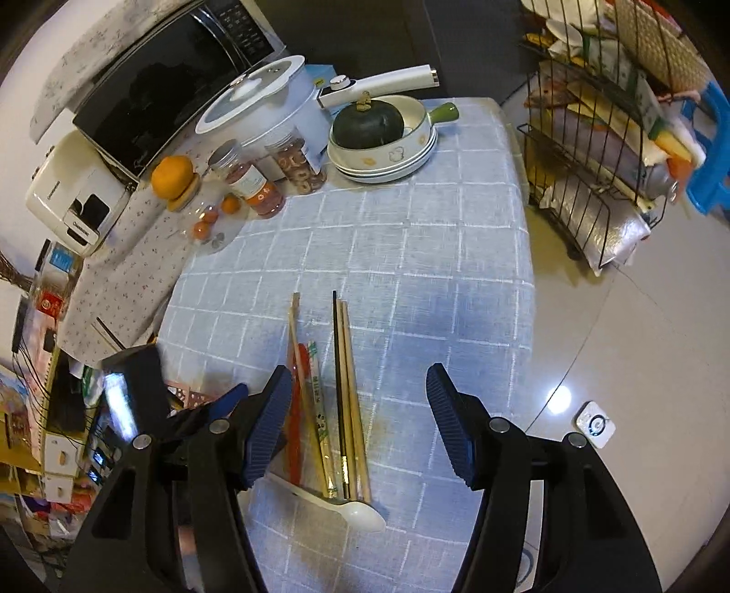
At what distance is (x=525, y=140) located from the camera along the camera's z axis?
16.55 inches

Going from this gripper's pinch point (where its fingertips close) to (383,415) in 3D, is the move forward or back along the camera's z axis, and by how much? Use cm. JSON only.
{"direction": "forward", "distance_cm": 14.9}

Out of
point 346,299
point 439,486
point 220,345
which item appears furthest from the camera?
point 220,345

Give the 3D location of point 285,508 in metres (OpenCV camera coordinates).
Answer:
(-0.092, 0.254, 0.268)

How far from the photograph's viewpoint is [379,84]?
0.35 metres

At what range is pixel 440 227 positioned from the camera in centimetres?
33.5

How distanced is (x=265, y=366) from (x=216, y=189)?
0.33 meters

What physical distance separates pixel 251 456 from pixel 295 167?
418 mm

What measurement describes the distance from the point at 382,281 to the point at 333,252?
3.39 inches

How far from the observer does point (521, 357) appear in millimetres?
251

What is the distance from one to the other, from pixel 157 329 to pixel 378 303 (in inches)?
28.09

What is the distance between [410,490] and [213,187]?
21.40 inches

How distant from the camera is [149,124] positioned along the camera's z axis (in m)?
0.38

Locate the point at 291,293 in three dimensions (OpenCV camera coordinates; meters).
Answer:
(-0.094, -0.012, 0.378)

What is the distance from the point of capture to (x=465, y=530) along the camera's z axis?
19.8 cm

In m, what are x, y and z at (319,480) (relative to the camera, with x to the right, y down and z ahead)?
(-0.047, 0.203, 0.271)

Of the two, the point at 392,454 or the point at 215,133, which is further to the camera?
the point at 215,133

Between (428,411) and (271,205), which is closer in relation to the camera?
(428,411)

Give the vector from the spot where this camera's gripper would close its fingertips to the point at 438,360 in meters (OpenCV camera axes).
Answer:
(0.081, 0.024, 0.152)

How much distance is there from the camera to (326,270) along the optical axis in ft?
1.22

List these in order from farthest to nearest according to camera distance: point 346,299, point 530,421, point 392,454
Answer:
point 530,421 → point 346,299 → point 392,454

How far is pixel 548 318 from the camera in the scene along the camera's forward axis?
475 millimetres

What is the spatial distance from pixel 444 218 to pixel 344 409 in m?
0.26

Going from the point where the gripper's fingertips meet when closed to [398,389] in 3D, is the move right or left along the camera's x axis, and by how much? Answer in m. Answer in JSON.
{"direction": "right", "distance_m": 0.040}

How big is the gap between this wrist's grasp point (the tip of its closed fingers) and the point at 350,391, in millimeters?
179

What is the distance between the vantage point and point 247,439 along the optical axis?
0.224 feet
